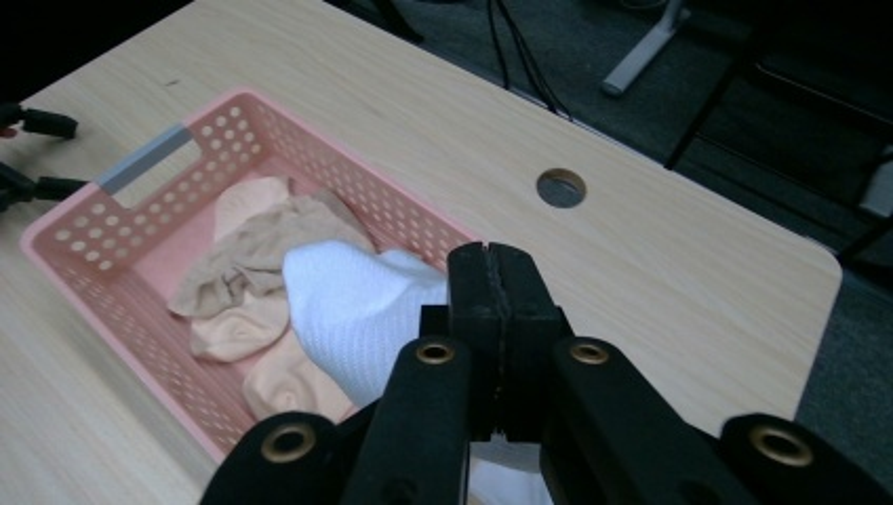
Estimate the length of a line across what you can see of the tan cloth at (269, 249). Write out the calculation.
Actual size: about 15.9 cm
Edges: (177, 289), (352, 215)
Size in pixels = sqrt((352 - 177)^2 + (289 - 215)^2) = 190 px
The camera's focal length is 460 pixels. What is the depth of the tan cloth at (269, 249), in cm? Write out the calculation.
Depth = focal length * actual size / size in pixels = 460 * 15.9 / 190 = 38.5 cm
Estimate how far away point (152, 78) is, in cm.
53.4
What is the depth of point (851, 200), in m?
1.210
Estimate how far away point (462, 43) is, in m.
1.544
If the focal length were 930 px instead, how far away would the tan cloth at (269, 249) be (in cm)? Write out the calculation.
Depth = focal length * actual size / size in pixels = 930 * 15.9 / 190 = 77.8 cm
